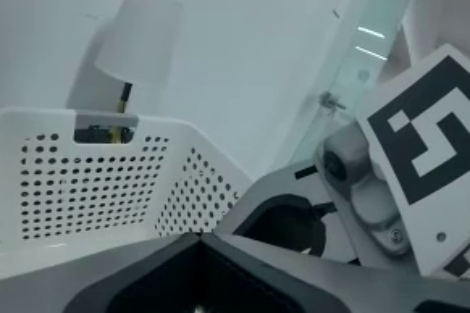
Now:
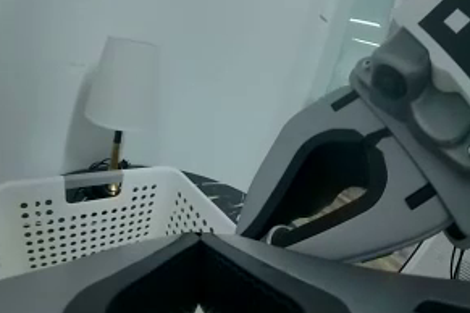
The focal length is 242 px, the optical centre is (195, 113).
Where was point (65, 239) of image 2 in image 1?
[65, 185]
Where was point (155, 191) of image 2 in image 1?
[167, 145]
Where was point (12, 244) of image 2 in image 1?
[6, 182]
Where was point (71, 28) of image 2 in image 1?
out of view
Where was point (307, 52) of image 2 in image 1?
[316, 45]
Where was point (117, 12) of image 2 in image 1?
out of view
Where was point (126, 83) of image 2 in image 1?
[144, 35]
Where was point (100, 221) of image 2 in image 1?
[106, 170]
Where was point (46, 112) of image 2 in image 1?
[51, 61]
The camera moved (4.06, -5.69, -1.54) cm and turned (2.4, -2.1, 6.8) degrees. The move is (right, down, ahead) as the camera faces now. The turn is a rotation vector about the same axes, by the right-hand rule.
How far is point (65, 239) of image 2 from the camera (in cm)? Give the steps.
Match in image 1: (65, 185)
Lens distortion: too large to triangulate
Estimated depth ≈ 29.5 cm
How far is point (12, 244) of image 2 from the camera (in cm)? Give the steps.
Match in image 1: (6, 182)
Lens distortion: too large to triangulate
Estimated depth ≈ 24.1 cm
